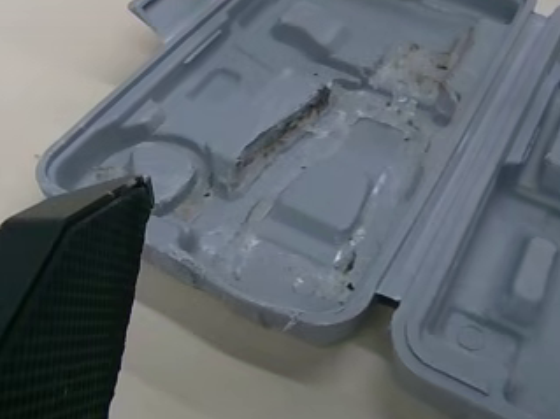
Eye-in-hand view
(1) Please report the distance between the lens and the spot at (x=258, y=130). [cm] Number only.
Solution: 24.9
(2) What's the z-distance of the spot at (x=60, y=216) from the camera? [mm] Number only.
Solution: 78
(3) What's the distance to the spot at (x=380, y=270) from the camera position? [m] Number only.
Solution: 0.206
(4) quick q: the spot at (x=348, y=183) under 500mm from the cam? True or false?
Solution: True
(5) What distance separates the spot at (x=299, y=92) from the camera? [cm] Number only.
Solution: 26.0
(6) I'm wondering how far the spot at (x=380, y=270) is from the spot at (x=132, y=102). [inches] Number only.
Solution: 4.4
